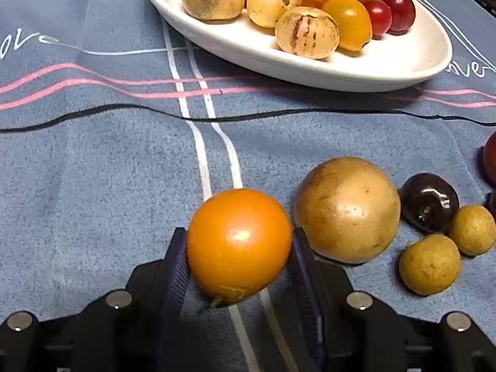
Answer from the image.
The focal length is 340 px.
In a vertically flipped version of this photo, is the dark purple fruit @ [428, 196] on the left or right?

Right

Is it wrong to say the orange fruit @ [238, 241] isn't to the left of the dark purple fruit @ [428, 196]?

Yes

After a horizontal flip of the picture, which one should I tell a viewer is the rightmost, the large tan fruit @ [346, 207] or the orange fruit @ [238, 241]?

The orange fruit

